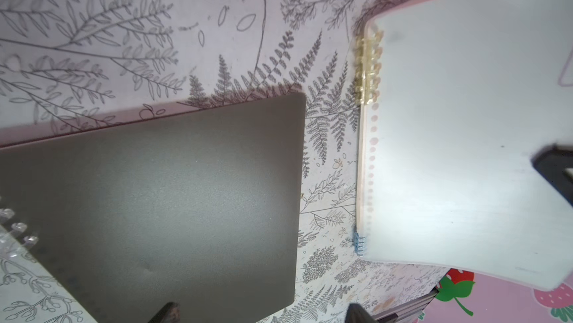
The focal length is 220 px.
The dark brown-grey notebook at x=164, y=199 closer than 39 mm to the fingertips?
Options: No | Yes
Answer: No
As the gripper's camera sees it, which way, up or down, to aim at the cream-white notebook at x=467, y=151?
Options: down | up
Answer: up
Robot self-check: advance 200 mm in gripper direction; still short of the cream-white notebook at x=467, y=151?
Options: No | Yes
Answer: No
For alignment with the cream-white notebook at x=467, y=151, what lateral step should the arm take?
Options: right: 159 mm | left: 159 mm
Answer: right: 159 mm
